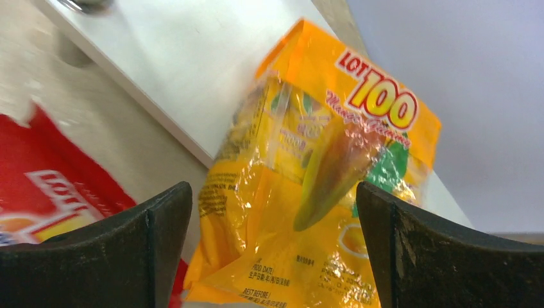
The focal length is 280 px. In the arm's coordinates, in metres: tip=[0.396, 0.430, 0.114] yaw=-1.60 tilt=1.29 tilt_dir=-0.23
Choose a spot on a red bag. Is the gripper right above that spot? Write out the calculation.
Red bag: pixel (61, 194)
Where the gripper would land: (274, 187)
Offset right in the image ≈ -0.092 m
Offset up in the image ≈ -0.010 m
Image right, in the arm's axes = (cos(yaw), sin(yaw)) = (cos(-1.60), sin(-1.60)) = (-0.029, -1.000)
Image up, in the arm's axes = (-sin(yaw), cos(yaw)) = (1.000, -0.029)
Move = offset right · image right + offset up · image up = -0.092 · (-0.029, -1.000) + (-0.010) · (1.000, -0.029) = (-0.007, 0.092) m
Target = tip + move = (0.396, 0.430) + (-0.007, 0.092) = (0.389, 0.522) m
Distance to move = √((-0.007)² + 0.092²) = 0.092 m
Lined up (within 0.02 m)? 0.092 ≥ 0.02, so no
